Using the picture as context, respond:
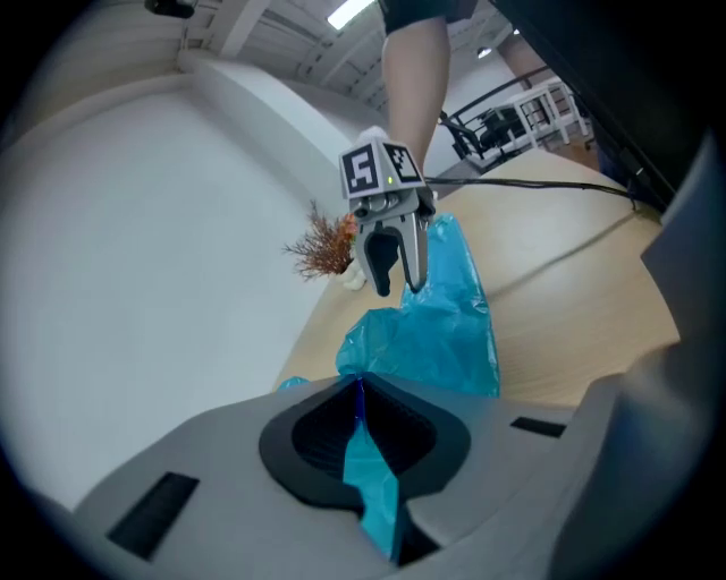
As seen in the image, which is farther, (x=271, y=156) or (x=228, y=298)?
(x=271, y=156)

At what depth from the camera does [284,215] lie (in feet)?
2.729

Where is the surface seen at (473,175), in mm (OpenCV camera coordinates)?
(1629, -1629, 1937)

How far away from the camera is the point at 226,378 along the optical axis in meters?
0.462

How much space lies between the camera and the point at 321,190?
974 mm

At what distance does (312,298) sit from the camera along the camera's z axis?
80.3 cm

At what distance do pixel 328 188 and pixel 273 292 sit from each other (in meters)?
0.709

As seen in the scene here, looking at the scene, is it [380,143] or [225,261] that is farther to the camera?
[225,261]

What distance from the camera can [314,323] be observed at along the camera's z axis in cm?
71.9

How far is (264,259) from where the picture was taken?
704 mm

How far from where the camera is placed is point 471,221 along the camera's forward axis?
0.378 meters

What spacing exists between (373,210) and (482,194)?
0.438 meters

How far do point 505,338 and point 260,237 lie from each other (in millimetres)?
898

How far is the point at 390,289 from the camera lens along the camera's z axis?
0.463 meters

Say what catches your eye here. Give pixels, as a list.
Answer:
- bag (437, 330)

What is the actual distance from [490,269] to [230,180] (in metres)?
1.104

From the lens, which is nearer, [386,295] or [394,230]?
[394,230]

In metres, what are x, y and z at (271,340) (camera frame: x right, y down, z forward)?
(-0.353, 0.211, 0.621)
